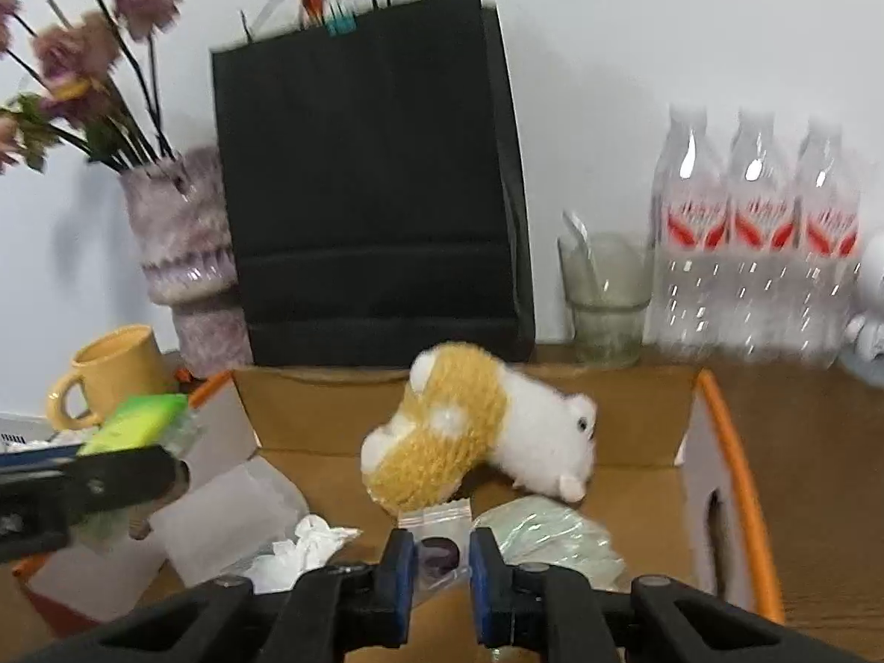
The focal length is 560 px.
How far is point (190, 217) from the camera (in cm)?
47.4
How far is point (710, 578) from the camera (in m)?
0.233
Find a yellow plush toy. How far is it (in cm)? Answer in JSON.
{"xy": [466, 409], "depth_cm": 29.4}
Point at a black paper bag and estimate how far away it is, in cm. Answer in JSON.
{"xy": [370, 146], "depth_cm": 39.9}
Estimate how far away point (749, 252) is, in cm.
40.6
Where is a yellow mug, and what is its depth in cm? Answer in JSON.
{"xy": [122, 366], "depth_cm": 47.7}
